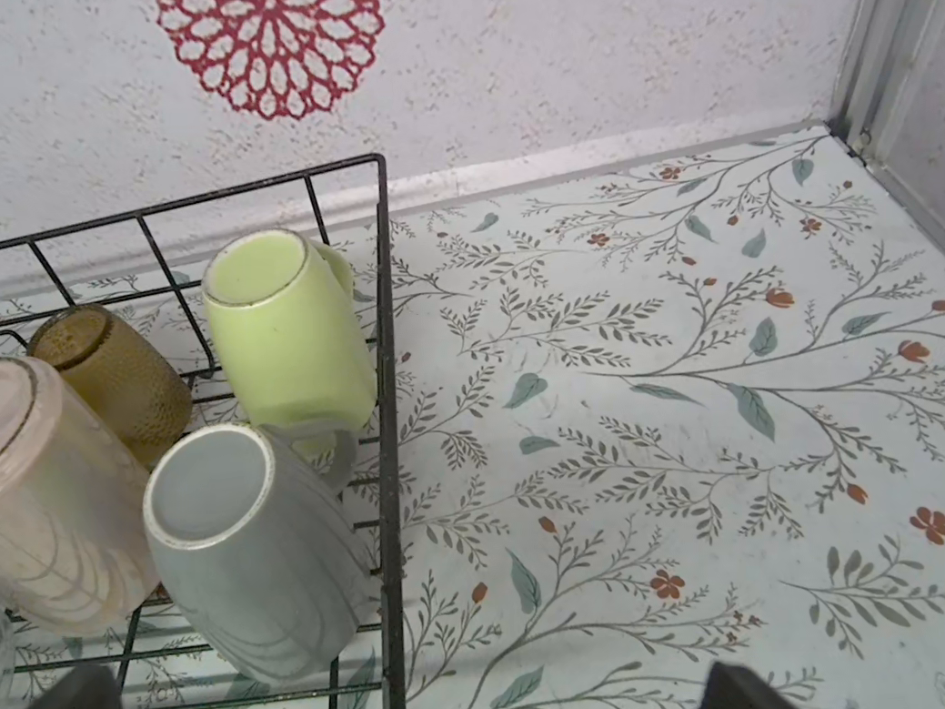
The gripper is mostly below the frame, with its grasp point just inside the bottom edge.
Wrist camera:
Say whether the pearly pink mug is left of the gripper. yes
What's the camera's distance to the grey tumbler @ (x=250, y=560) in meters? 0.223
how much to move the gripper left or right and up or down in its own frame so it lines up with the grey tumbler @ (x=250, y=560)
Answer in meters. 0.058 to the left; 0.076 down
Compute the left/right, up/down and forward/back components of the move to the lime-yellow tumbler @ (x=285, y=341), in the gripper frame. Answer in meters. 0.061 to the left; 0.044 down; 0.212 forward
